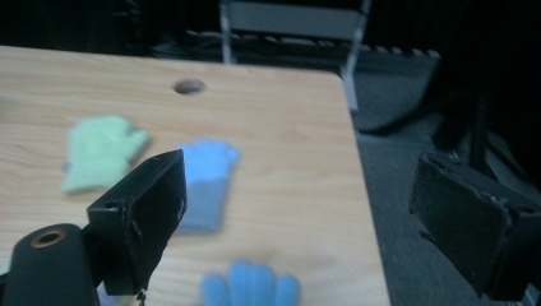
Prompt: i need the depth for the blue gloves at (x=207, y=177)
Response: 29 cm.

Prompt: Quick one: depth of the surface at (x=315, y=87)?
Response: 46 cm.

Prompt: Tell me the distance from the viewpoint to the surface at (x=484, y=144).
Response: 106 cm.

